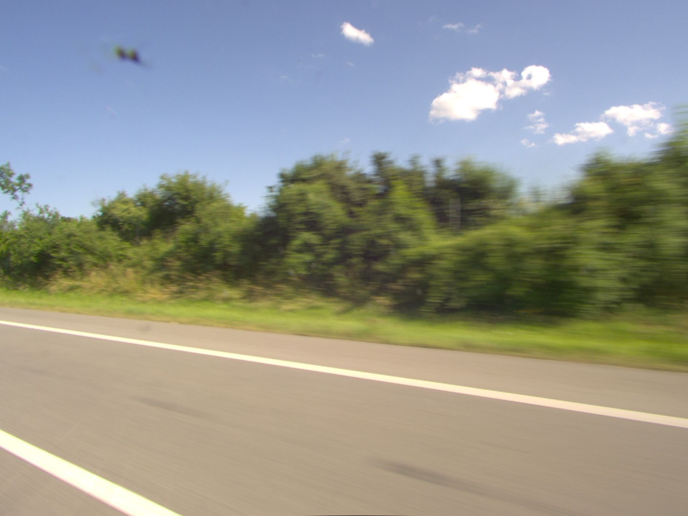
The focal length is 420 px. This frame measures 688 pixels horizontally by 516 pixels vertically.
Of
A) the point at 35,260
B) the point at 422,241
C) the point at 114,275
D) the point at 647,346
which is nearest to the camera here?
the point at 647,346

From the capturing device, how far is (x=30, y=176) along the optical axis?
2969 cm

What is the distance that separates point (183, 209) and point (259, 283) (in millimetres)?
10606

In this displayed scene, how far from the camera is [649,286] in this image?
9.48m

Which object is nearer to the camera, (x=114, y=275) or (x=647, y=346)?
(x=647, y=346)

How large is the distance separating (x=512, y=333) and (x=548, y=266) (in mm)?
1899

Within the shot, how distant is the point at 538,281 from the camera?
403 inches

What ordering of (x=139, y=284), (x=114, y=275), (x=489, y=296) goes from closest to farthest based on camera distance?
(x=489, y=296), (x=139, y=284), (x=114, y=275)

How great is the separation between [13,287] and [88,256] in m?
8.04

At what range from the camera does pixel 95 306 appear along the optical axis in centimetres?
1739

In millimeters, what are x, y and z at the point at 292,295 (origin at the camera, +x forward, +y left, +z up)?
(14776, 1794, -1270)

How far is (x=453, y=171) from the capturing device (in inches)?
602

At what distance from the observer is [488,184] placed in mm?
15235

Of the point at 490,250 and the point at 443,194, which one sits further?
the point at 443,194

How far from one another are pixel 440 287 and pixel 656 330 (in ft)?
15.8

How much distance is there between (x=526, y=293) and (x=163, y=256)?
1716 centimetres

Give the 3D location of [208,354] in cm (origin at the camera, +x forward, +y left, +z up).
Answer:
(765, 243, -167)

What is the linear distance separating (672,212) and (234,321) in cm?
1102

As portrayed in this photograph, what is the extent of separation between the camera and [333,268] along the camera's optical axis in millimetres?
14415

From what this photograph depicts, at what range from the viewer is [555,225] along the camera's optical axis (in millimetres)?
10462

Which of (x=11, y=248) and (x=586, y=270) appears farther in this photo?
(x=11, y=248)

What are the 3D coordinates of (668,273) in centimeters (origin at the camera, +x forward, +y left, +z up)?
(936, -736, -34)

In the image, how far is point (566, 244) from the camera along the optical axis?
985 centimetres
